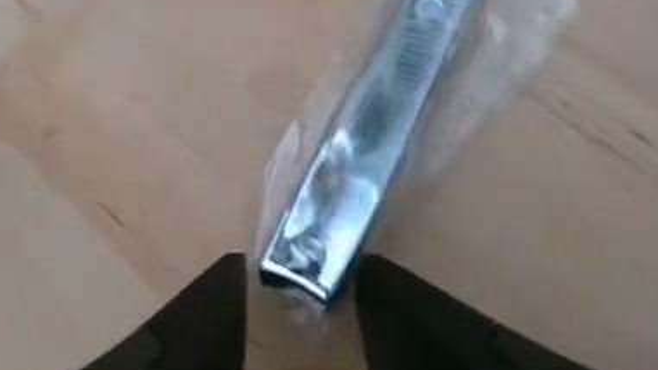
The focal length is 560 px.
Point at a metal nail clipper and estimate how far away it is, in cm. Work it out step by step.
Pixel: (327, 222)
Endpoints: (343, 95), (415, 134)
Size in pixels = √((415 − 343)² + (134 − 95)²) = 82 px
Real size ≈ 1.7 cm
Distance = focal length × real size ÷ size in pixels = 560 × 1.7 ÷ 82 = 11.6 cm
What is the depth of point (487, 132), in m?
0.112
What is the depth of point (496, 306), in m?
0.105
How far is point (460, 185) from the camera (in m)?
0.111
